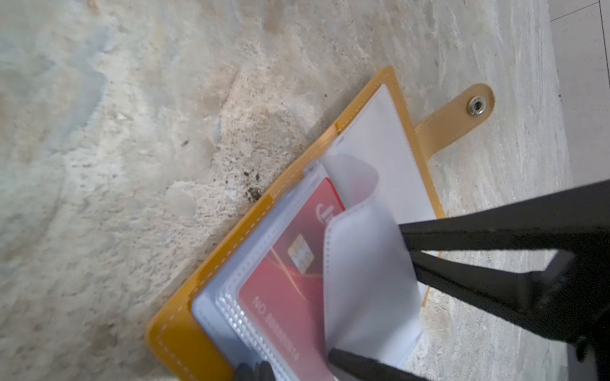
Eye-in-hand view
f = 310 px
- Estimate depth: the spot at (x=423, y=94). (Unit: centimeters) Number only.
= 21.3
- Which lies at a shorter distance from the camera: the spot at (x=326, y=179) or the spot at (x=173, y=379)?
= spot at (x=173, y=379)
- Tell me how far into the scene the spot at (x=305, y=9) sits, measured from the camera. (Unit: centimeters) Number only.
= 13.8
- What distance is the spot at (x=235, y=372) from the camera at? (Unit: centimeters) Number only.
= 8.5
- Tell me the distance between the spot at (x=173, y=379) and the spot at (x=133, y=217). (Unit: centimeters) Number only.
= 4.5
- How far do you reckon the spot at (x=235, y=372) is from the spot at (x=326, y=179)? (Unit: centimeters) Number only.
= 6.9
